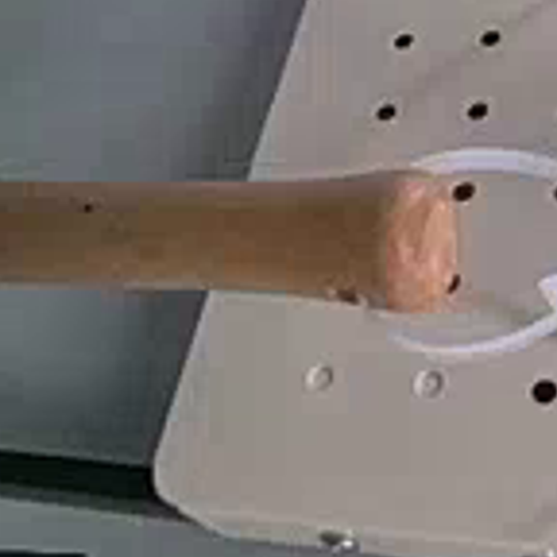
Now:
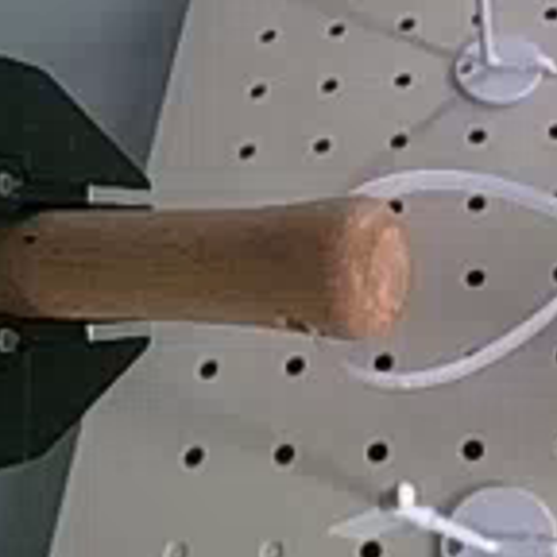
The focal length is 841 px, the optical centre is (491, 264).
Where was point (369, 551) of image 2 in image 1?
[542, 390]
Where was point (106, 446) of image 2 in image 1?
hidden
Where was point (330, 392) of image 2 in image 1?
[503, 221]
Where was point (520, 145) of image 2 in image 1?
out of view
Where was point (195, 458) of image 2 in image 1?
hidden
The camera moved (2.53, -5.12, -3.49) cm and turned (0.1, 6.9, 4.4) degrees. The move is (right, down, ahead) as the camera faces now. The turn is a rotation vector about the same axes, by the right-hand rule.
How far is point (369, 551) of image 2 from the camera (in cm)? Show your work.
Same point in image 1: (542, 390)
Lens distortion: small
Without the rotation = (542, 390) rotated by (-0.1, -6.9, -4.4) degrees = (450, 391)
Parallax in y = 391 - 551 = -160 px
Pixels from centre = 391 - 264 = 127 px
Depth = (focal length × move down - pixels from centre × move ahead) / parallax = (841 × (-5.12) - 127 × (-3.49)) / (-160) = (-4305.92 - (-443.23)) / (-160) = -3862.69 / (-160) = 24.1 cm
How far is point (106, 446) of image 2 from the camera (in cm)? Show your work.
Same point in image 1: hidden, so can't triangulate
Depth by eye ≈ 26.2 cm
